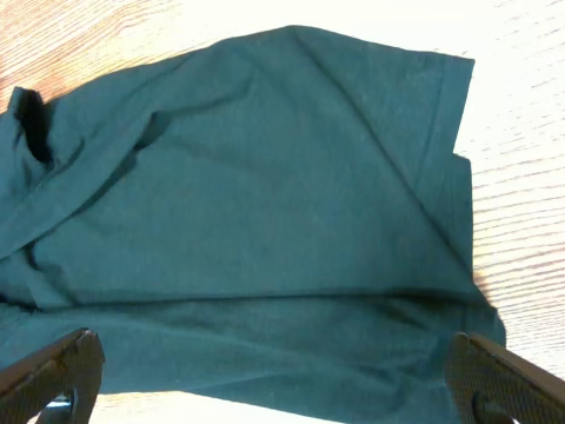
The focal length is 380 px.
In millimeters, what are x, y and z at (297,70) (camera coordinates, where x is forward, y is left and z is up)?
(302, -12, 113)

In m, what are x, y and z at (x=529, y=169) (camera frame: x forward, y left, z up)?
(0.267, -0.171, 0.030)

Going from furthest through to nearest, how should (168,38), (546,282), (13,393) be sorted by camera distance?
(168,38) → (546,282) → (13,393)

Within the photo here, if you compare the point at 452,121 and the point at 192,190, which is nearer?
the point at 452,121

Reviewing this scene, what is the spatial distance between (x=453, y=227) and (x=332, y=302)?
10.8 centimetres

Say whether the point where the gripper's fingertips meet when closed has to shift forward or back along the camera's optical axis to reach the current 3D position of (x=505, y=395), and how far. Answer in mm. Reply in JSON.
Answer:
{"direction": "back", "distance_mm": 21}

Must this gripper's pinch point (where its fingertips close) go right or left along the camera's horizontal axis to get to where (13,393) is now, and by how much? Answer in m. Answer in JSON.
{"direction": "left", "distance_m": 0.043}

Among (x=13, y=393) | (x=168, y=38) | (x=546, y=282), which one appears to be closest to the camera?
(x=13, y=393)

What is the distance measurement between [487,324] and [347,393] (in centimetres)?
12.1

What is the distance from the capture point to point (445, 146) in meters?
0.28

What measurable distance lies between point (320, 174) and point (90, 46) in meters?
0.25

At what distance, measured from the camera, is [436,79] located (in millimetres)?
277

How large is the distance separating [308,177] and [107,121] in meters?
0.20

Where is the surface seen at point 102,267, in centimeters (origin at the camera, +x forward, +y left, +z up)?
(36.3, 17.3, -5.4)

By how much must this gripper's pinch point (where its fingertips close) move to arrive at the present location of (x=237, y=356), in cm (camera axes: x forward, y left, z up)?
(23.9, 3.7, -9.2)

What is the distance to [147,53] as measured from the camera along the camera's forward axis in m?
0.34

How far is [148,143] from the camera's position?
341 millimetres

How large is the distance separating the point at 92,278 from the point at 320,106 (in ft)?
0.88

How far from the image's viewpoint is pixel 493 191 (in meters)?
0.27

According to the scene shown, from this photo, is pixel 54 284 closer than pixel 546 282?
No

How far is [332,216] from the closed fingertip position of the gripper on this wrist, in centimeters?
21.5

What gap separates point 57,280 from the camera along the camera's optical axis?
378mm

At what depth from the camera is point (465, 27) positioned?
27.0 cm

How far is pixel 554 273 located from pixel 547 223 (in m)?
0.04

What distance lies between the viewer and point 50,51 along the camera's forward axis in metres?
0.36

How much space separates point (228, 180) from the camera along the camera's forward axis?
0.32m

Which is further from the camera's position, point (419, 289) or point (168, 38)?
point (168, 38)
